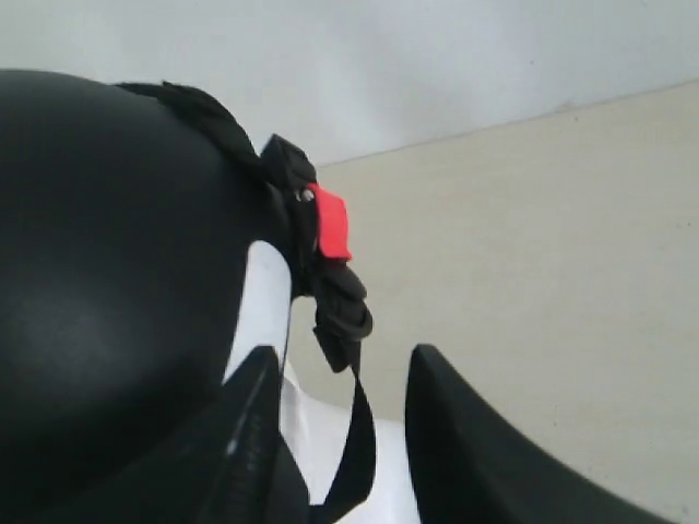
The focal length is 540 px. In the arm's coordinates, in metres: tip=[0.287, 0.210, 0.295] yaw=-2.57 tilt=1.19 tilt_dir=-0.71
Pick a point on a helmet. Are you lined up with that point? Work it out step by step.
Helmet: pixel (109, 273)
Spot straight below the gripper: below the image
Error right in the image ≈ -0.033 m
Error up in the image ≈ 0.017 m
Image right, in the arm's axes = (cos(yaw), sin(yaw)) = (cos(-2.57), sin(-2.57)) = (-0.841, -0.541)
Image up, in the arm's axes = (-sin(yaw), cos(yaw)) = (0.541, -0.841)
Move = error right * image right + error up * image up = -0.033 * (-0.841, -0.541) + 0.017 * (0.541, -0.841) = (0.037, 0.004) m
Target = tip + move = (0.287, 0.210) + (0.037, 0.004) = (0.324, 0.214) m
Distance to move = sqrt(0.037^2 + 0.004^2) = 0.037 m
Lined up (within 0.02 m)? 0.037 >= 0.02, so no
